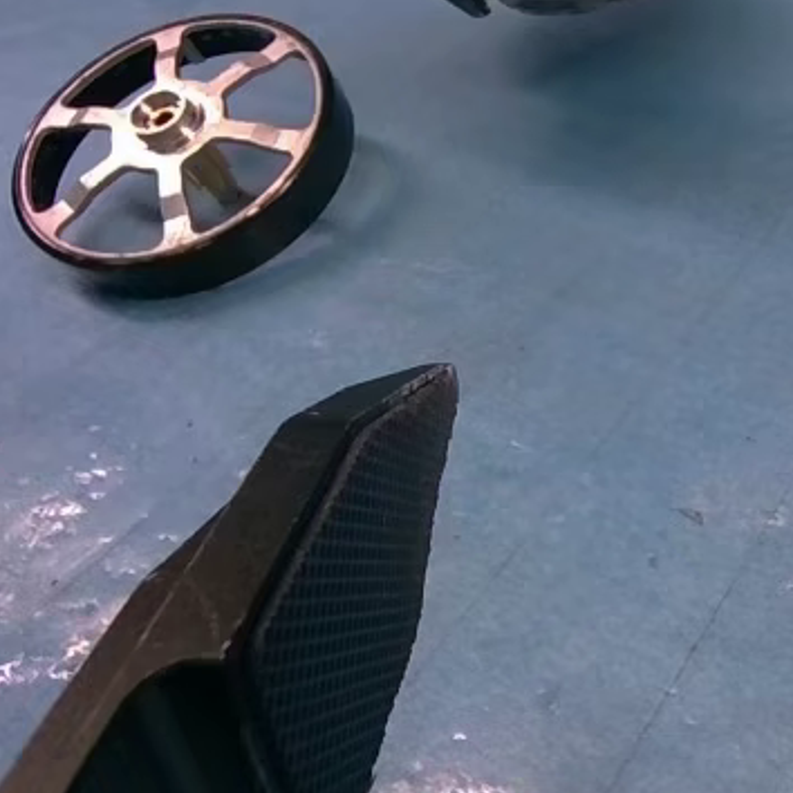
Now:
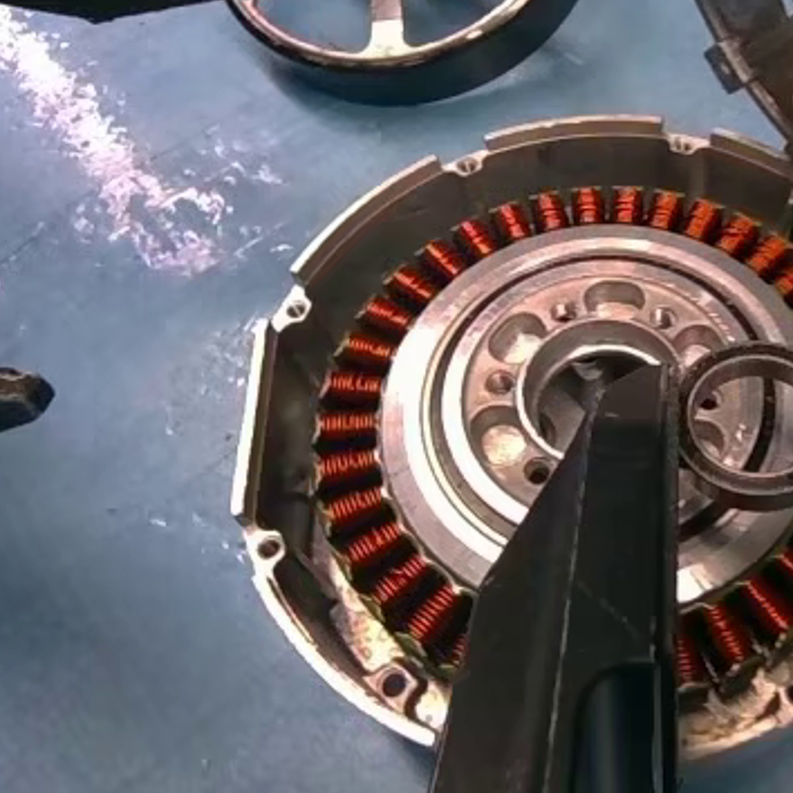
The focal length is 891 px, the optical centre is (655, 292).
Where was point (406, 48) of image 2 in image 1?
[195, 235]
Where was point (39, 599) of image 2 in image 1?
out of view
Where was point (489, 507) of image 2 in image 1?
hidden
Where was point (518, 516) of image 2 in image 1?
hidden
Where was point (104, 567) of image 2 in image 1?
out of view
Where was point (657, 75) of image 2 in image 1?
[422, 218]
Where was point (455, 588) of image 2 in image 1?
hidden
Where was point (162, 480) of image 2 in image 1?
out of view
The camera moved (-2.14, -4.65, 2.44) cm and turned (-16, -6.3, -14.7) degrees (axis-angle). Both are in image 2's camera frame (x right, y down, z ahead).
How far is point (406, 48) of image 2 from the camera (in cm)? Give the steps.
Match in image 1: (195, 235)
Lens distortion: small
Corrected for the turn = (195, 235) rotated by (16, 6.3, 14.7) degrees = (345, -124)
Parallax in y = -124 - 48 = -172 px
Pixels from centre = -124 - 292 = -416 px
Depth = (focal length · move down - pixels from centre · move ahead) / parallax = (891 · (-4.65) - (-416) · 2.44) / (-172) = (-4143.15 - (-1015.04)) / (-172) = -3128.11 / (-172) = 18.2 cm
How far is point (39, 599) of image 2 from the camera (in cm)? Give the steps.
Match in image 1: out of view, so can't triangulate
Estimated depth ≈ 13.8 cm
